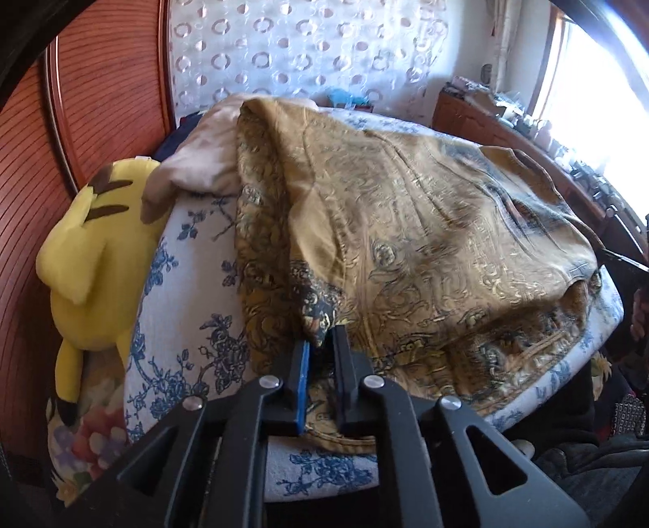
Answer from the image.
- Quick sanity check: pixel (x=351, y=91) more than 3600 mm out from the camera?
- no
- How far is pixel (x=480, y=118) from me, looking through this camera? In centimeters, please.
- 135.3 cm
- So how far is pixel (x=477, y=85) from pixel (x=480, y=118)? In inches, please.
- 12.9 in
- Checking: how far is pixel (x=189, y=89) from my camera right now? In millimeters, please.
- 1421 mm
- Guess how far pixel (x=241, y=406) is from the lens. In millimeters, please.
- 62 mm
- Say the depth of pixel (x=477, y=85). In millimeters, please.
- 1266 mm
